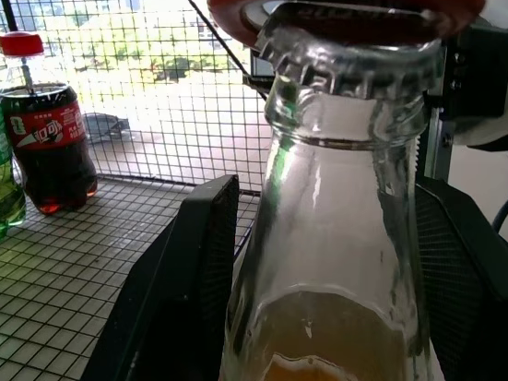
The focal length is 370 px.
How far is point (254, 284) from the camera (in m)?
0.079
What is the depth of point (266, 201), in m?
0.078
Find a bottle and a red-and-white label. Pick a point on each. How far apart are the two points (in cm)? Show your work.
Bottle: at (39, 104), depth ≈ 30.0 cm
Red-and-white label: at (55, 127), depth ≈ 31.1 cm
Offset in the image plane ≈ 2.0 cm
Depth offset = 31.1 − 30.0 = 1.1 cm
Straight-line distance = √(offset in the image plane² + depth offset²) = √(2.0² + 1.1²) = 2.3 cm
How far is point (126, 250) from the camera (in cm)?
29.0
